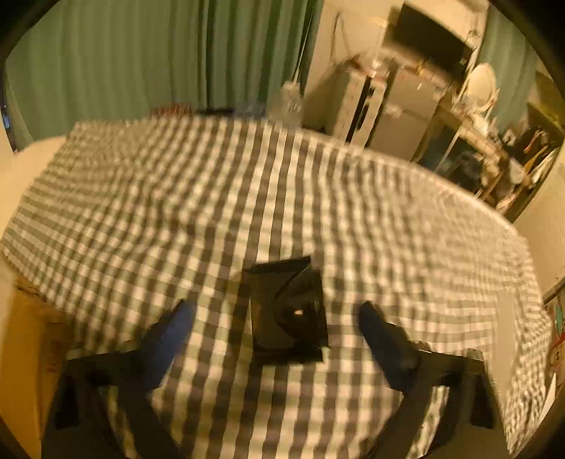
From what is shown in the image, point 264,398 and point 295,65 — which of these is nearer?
point 264,398

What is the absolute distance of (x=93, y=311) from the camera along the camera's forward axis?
130 mm

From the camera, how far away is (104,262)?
6.09 inches

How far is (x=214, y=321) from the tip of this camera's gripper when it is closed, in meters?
0.050

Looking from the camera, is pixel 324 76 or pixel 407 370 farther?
pixel 324 76

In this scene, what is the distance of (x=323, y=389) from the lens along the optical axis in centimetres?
12.6

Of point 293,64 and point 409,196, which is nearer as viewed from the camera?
point 409,196

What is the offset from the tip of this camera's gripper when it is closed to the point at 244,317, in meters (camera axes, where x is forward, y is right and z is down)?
(0.020, -0.021, 0.019)

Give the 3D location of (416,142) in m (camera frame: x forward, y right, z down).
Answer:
(1.236, 1.060, -0.739)

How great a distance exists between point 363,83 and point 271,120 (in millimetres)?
637

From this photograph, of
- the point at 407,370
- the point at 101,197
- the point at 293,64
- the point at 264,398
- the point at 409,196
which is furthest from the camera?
the point at 293,64

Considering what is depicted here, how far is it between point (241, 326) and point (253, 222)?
0.297ft

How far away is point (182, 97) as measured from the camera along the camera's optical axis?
1.311 metres

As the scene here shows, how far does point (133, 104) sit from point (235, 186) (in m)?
1.090

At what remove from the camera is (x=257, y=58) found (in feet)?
4.109

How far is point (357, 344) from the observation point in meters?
0.146

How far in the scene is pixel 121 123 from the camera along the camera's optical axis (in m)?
0.259

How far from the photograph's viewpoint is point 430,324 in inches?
6.08

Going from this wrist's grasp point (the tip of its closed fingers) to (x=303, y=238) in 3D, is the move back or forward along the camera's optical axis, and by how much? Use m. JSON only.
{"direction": "forward", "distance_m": 0.061}

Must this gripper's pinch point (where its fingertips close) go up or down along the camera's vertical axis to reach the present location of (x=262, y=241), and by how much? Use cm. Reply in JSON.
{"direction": "up", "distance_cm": 3.6}

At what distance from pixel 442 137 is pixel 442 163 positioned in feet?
0.740

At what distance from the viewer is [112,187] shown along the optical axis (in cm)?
19.4

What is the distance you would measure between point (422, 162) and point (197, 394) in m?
2.125

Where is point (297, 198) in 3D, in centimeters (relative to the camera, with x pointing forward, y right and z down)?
(21.3, 2.4, -4.3)

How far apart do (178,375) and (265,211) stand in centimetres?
15.6

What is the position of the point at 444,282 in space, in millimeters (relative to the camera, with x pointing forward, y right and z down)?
(181, 186, 44)

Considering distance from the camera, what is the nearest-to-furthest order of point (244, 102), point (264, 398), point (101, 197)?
point (264, 398), point (101, 197), point (244, 102)
